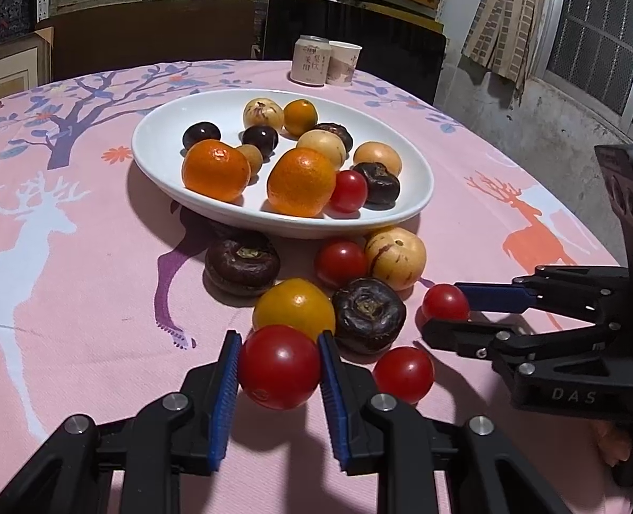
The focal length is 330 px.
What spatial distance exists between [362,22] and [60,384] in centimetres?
158.3

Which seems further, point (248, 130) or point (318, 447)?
point (248, 130)

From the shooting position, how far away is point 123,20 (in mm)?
831

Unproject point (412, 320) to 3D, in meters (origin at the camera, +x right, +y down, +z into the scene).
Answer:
(0.059, 0.038, 0.190)

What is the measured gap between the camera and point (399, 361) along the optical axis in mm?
141

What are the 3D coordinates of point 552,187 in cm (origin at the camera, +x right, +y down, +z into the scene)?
(111.6, -32.3, 121.4)

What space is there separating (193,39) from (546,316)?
4.529 feet

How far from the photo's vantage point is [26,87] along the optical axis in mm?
722

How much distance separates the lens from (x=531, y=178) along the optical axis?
16.85 inches

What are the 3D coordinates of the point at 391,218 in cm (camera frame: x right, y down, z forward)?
(4.6, -2.3, 19.5)

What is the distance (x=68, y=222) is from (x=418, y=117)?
0.523m

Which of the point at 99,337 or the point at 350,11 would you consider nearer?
the point at 99,337

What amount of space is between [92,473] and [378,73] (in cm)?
166.9

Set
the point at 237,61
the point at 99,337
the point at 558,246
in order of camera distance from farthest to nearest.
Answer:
the point at 237,61 > the point at 558,246 > the point at 99,337

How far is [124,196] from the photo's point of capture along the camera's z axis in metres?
0.214

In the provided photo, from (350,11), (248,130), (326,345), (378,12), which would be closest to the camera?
(326,345)

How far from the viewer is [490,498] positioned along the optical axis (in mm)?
45

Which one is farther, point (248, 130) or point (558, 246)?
point (558, 246)

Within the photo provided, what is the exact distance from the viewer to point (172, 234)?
0.198m

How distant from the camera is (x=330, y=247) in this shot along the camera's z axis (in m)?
0.184

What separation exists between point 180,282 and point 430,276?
0.548 feet

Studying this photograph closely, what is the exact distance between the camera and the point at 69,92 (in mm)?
365

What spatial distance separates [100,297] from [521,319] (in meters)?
0.284
